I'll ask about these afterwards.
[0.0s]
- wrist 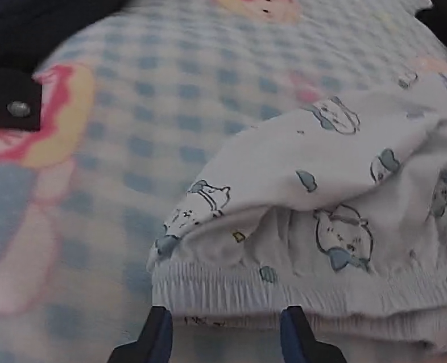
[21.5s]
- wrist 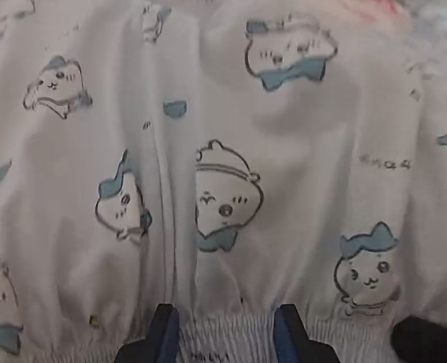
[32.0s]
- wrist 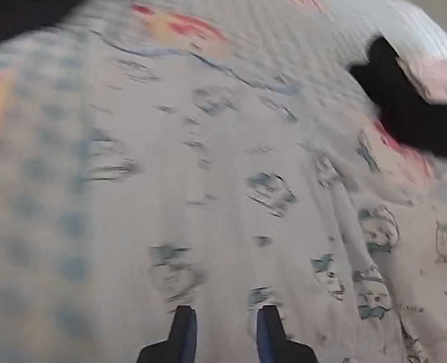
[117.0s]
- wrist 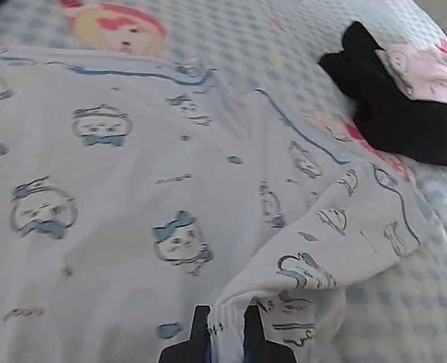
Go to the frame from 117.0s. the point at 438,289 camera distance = 29 centimetres
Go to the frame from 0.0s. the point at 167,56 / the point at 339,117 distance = 14 centimetres
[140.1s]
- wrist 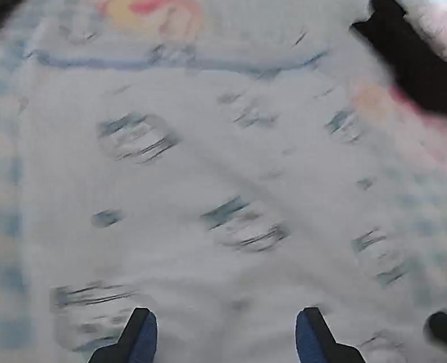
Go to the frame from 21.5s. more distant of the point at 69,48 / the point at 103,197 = the point at 69,48
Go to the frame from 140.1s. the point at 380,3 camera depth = 46 centimetres
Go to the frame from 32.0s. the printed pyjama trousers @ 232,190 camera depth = 23 centimetres
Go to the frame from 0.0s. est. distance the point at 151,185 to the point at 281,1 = 33 centimetres
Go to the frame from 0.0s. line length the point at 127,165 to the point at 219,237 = 8 centimetres
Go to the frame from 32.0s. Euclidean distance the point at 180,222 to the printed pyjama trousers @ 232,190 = 5 centimetres
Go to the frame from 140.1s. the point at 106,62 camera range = 24 centimetres
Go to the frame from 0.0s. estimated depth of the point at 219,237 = 13 centimetres
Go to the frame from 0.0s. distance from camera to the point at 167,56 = 25 centimetres
